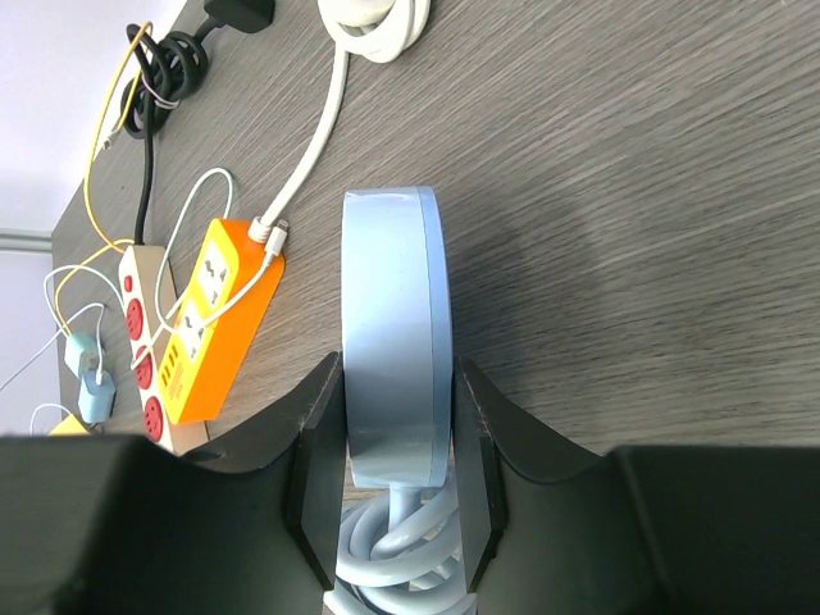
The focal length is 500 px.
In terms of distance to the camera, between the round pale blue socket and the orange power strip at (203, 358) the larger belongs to the orange power strip.
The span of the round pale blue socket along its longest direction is 3.4 inches.
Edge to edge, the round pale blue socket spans 1.1 inches.
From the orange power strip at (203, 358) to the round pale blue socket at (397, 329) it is 9.6 inches.
